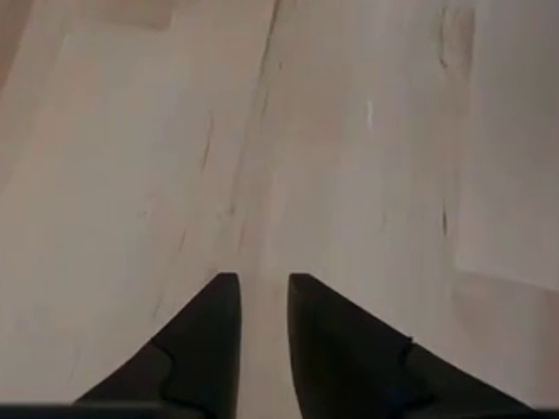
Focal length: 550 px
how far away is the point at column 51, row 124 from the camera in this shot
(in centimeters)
23.0 centimeters
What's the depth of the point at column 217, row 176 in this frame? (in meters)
0.228 meters
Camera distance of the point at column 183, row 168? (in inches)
9.0 inches
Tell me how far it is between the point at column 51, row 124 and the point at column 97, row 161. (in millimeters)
28 millimeters
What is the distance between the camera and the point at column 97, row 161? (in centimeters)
22.6 centimeters
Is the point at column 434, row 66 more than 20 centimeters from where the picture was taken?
yes
